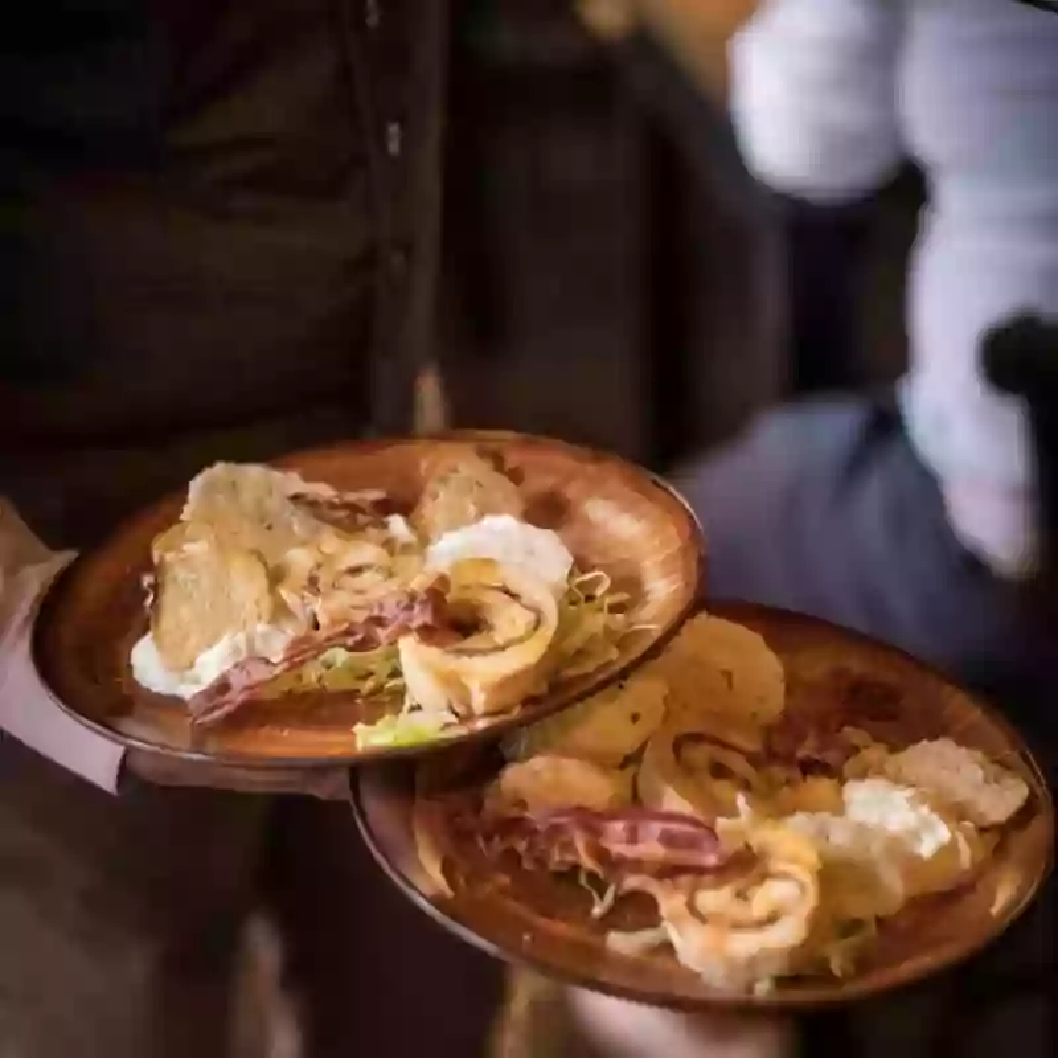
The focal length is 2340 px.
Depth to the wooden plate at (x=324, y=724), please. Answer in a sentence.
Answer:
In camera coordinates, the wooden plate at (x=324, y=724) has a depth of 89.9 cm.
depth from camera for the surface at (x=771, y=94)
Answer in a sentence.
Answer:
Looking through the camera, the surface at (x=771, y=94) is about 105.9 cm away.
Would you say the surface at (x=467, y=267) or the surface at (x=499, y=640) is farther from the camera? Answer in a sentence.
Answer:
In terms of distance to the camera, between the surface at (x=467, y=267) and the surface at (x=499, y=640) the larger belongs to the surface at (x=467, y=267).
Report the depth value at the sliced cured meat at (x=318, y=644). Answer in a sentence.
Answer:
The camera is separated from the sliced cured meat at (x=318, y=644) by 92.2 cm.
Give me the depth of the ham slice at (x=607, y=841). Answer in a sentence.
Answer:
The estimated depth of the ham slice at (x=607, y=841) from the camera is 86.6 cm.
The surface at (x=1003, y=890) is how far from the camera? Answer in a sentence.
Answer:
The picture puts the surface at (x=1003, y=890) at a depth of 83.7 cm.
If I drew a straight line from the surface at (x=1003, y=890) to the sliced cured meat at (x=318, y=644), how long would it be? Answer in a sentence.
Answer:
Between the surface at (x=1003, y=890) and the sliced cured meat at (x=318, y=644), the distance is 28.0 cm.
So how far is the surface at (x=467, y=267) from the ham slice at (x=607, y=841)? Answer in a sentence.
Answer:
The surface at (x=467, y=267) and the ham slice at (x=607, y=841) are 43.0 cm apart.
